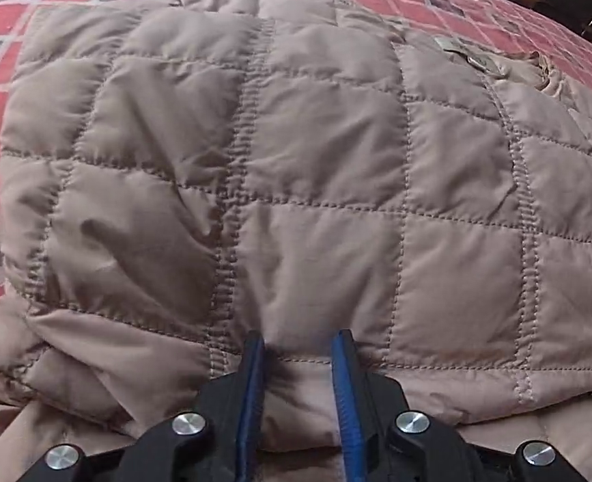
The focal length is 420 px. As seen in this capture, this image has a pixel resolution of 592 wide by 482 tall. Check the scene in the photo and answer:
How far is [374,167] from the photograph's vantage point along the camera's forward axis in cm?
12.8

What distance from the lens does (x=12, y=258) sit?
9.9 cm

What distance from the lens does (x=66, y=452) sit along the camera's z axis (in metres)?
0.064

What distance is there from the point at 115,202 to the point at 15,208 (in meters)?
0.033

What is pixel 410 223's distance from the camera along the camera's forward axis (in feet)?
0.405

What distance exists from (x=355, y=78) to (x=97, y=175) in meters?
0.093

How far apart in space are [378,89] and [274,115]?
0.130 feet

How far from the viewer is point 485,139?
0.137m

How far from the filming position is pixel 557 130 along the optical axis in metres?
0.150

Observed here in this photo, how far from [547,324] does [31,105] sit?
0.194 metres

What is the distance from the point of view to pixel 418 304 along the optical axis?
11.7cm

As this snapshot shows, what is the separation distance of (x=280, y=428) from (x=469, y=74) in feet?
0.505

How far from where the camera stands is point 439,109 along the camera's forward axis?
0.140 meters

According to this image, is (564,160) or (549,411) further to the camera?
(564,160)

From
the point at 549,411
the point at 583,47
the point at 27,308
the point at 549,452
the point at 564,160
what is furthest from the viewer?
the point at 583,47

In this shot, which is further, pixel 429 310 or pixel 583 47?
pixel 583 47

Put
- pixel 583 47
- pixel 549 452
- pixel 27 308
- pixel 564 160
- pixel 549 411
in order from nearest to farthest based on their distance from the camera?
1. pixel 549 452
2. pixel 27 308
3. pixel 549 411
4. pixel 564 160
5. pixel 583 47

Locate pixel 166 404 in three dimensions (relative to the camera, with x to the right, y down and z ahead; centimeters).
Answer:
(-3.3, 4.1, 9.6)

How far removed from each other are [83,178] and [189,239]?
0.038 meters

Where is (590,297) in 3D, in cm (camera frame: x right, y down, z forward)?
(10.8, 2.1, 12.5)

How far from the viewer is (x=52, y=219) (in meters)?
0.104

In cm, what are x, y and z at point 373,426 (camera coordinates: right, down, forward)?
(1.6, 3.8, 7.9)
